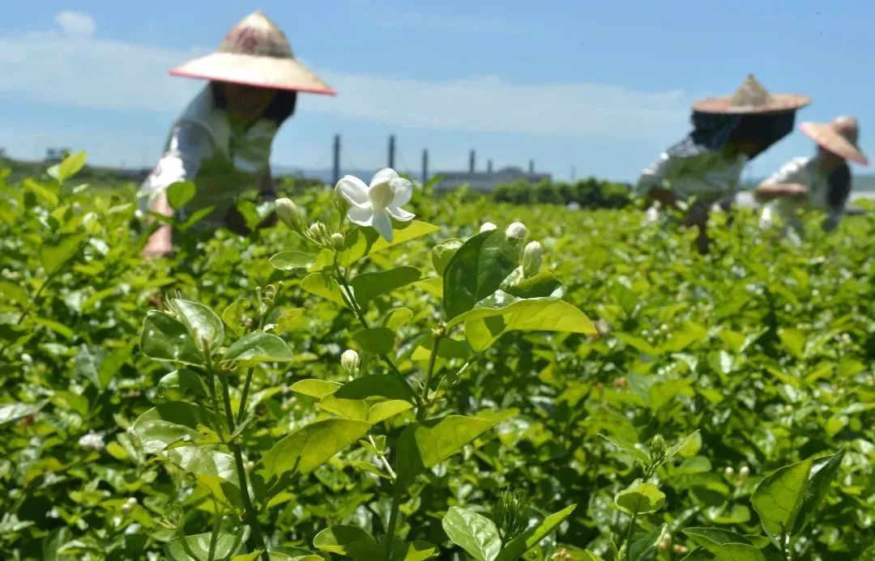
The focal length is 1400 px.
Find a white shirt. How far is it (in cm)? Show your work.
Pixel: (211, 157)
Edges: (140, 199), (275, 122)
Size in pixels = √((275 − 140)² + (199 − 122)²) = 155 px
Actual size ≈ 39.4 cm
Distance = focal length × actual size ÷ size in pixels = 1400 × 39.4 ÷ 155 = 355.9 cm
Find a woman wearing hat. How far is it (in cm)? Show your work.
Pixel: (229, 125)
Edges: (161, 254), (280, 31)
Size in pixels = √((280 − 161)² + (254 − 31)²) = 253 px
Actual size ≈ 65.0 cm
Distance = focal length × actual size ÷ size in pixels = 1400 × 65.0 ÷ 253 = 359.7 cm
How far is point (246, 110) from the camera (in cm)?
364.6
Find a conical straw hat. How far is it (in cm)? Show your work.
Pixel: (255, 59)
Edges: (172, 70), (332, 89)
Size in pixels = √((332 − 172)² + (89 − 70)²) = 161 px
Actual size ≈ 41.6 cm
Distance = focal length × actual size ÷ size in pixels = 1400 × 41.6 ÷ 161 = 361.7 cm
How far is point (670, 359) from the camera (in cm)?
233.0
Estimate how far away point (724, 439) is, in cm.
223.9
